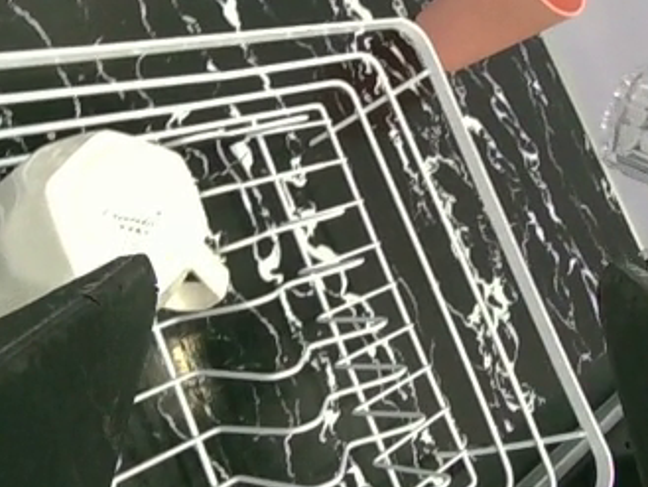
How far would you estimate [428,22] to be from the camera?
634 millimetres

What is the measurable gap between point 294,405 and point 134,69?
0.224 meters

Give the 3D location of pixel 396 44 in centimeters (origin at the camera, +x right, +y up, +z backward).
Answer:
(6.1, 16.7, -63.0)

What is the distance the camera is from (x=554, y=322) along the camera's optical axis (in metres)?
0.645

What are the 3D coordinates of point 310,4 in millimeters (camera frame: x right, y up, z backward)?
(-10, 184, -581)

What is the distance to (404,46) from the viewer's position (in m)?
0.635

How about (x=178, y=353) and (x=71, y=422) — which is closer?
(x=71, y=422)

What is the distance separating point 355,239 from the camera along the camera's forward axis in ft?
1.765

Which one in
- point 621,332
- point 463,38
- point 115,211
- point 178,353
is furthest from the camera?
point 463,38

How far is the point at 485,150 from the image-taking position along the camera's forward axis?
25.96 inches

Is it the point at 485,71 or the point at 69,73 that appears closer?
the point at 69,73

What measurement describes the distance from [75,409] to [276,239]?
1.258ft

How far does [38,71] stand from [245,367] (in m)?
0.204

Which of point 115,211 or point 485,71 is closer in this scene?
point 115,211

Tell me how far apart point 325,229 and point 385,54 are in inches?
7.02

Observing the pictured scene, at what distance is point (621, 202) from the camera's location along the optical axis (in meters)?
0.772

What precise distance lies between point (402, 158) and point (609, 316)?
0.457 metres

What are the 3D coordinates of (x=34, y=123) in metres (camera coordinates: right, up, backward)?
(-0.156, 0.066, -0.424)

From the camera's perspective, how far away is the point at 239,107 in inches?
20.10

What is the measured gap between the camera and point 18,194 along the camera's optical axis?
28.3 centimetres

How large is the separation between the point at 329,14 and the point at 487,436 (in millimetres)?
339

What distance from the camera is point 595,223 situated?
73.0 cm

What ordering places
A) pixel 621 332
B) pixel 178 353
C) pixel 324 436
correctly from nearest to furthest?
pixel 621 332
pixel 178 353
pixel 324 436
